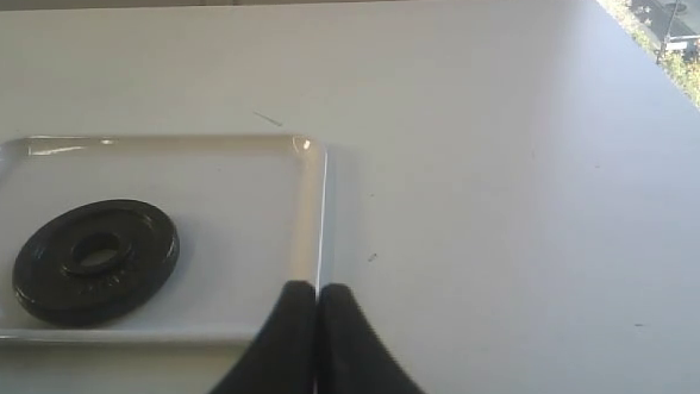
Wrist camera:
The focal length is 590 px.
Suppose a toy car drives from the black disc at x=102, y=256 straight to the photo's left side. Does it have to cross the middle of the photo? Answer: no
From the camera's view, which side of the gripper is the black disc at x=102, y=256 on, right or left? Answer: left
